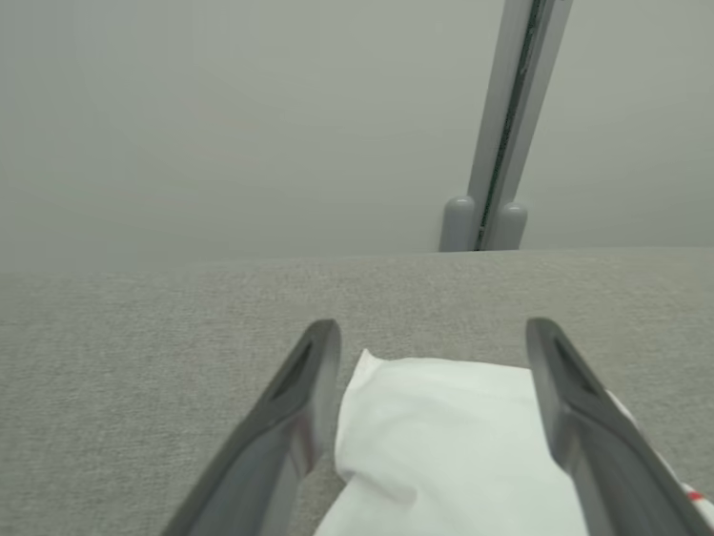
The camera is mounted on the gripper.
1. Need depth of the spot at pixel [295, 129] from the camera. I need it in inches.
About 21.2 in.
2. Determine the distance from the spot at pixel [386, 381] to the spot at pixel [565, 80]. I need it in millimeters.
About 461 mm.
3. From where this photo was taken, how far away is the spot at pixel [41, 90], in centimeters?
About 49.6 cm.
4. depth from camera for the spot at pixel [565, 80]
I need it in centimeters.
About 50.5 cm.
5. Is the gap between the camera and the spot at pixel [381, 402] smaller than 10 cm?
Nope.
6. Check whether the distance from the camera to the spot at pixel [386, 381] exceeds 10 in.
Nope.
